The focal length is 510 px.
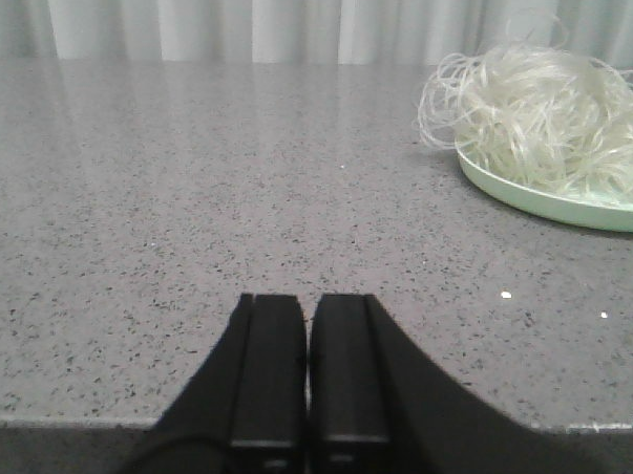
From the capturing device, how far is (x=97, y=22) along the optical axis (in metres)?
0.737

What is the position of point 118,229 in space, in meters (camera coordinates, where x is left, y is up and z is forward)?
(0.119, 0.005, 0.310)

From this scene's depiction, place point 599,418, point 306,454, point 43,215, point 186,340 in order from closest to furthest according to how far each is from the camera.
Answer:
1. point 306,454
2. point 599,418
3. point 186,340
4. point 43,215

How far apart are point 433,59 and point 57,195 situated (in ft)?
1.919

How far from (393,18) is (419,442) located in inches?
30.14

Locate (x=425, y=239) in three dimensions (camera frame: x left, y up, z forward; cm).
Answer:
(-6.4, -0.1, 30.3)

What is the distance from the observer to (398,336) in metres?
0.096

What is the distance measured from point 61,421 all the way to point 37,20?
2.469 feet

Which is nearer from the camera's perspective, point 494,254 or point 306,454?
point 306,454

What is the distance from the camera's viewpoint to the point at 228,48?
0.760 metres

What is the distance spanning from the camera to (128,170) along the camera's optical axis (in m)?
0.389

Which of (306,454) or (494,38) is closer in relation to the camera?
(306,454)

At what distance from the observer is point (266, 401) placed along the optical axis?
8.0cm

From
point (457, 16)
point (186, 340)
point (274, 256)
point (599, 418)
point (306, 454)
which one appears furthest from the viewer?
point (457, 16)

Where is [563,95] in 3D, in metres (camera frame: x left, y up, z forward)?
(-0.165, 0.094, 0.344)

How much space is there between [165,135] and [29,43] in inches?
18.54

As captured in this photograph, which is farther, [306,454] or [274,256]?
[274,256]

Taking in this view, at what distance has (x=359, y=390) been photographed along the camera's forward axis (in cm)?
8.6

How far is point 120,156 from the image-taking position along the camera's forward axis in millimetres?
413

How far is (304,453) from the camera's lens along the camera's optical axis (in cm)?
7.6

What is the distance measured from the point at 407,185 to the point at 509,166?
0.070 m

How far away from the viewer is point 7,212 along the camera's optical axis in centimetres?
32.7

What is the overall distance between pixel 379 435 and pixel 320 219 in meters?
0.251
